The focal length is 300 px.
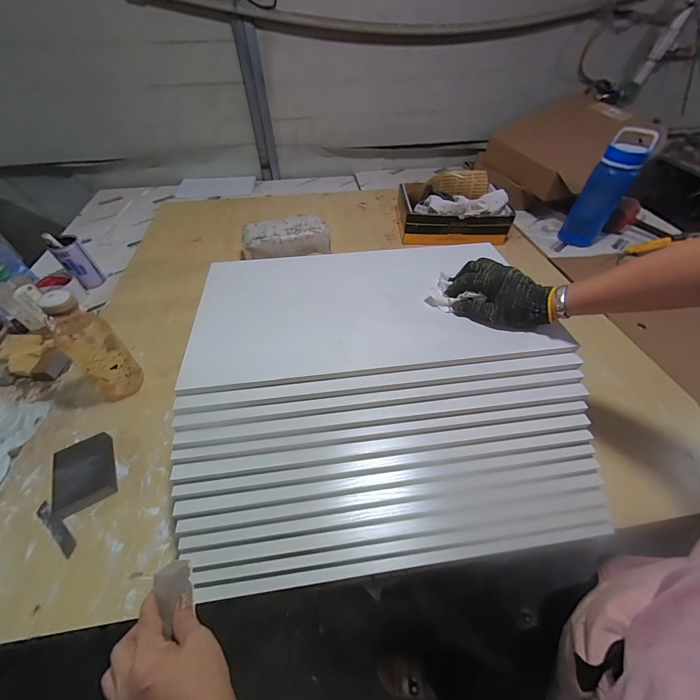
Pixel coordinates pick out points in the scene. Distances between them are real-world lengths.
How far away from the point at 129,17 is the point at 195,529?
1389 mm

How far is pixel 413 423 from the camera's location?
0.41 metres

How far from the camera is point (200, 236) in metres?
0.94

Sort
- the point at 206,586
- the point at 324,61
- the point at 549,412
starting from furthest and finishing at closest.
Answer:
1. the point at 324,61
2. the point at 549,412
3. the point at 206,586

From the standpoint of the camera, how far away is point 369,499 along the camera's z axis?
38.8 centimetres

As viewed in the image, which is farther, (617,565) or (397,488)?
(617,565)

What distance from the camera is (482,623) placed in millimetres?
1002

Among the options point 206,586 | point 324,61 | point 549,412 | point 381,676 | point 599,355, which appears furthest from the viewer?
point 324,61

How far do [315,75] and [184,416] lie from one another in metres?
1.27

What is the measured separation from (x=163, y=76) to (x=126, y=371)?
109.4 centimetres

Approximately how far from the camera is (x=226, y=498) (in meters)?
0.37

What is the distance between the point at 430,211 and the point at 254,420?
0.75 meters

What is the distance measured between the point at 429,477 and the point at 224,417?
27.7cm

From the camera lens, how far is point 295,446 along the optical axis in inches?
15.26

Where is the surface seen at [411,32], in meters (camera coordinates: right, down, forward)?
(0.202, -1.045, 0.993)

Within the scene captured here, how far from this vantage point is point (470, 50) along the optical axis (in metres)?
1.07

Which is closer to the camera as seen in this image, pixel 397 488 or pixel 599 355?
pixel 397 488

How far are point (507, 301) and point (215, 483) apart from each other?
463mm

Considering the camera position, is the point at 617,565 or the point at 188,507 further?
the point at 617,565

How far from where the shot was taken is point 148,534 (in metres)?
0.41

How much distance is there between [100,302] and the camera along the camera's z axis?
2.466 feet

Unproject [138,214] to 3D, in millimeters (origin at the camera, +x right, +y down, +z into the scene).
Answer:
(-755, -485, 1076)

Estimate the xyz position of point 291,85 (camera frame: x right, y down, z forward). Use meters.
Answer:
(-0.212, -0.954, 1.087)
